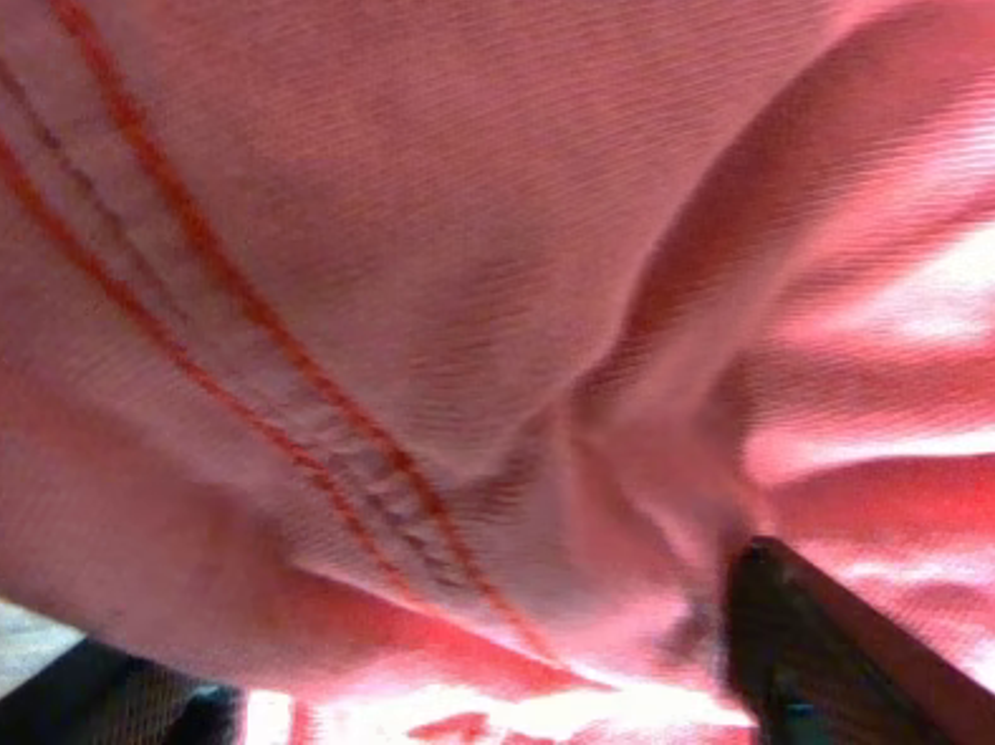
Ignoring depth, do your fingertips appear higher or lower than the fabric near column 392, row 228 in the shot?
Lower.

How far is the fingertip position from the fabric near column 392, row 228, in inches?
2 in.

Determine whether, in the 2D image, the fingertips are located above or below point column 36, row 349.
Below.

